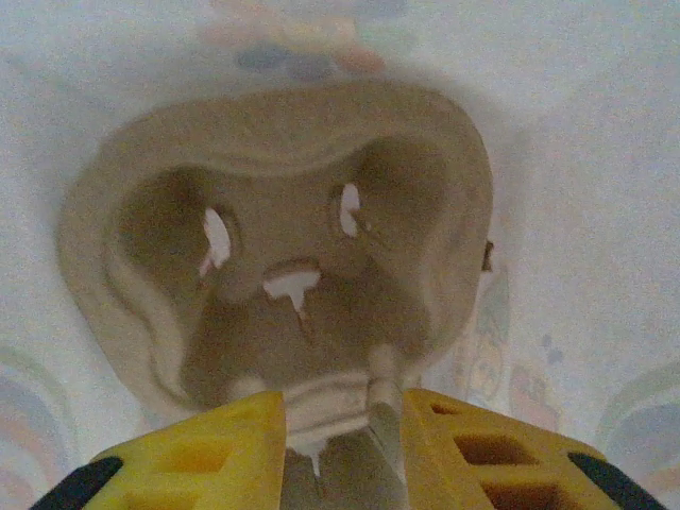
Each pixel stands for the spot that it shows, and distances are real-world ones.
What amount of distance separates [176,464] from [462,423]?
49 millimetres

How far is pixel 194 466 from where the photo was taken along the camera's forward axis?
0.238 ft

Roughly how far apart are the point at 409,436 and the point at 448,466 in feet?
0.07

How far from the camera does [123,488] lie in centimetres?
5.7

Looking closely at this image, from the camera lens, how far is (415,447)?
0.08 m

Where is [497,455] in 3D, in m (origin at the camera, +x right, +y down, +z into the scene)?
(0.028, 0.034, 0.071)

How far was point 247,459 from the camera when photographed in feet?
0.21

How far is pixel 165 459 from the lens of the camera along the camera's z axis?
66mm

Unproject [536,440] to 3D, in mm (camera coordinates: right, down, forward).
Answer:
(32, 30, 67)

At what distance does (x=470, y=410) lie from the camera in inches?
3.08

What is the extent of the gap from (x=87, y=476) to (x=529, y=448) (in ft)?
0.22

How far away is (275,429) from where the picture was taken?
3.22 inches

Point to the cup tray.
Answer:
(276, 211)

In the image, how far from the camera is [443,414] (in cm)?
7.6

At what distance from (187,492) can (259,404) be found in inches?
0.99
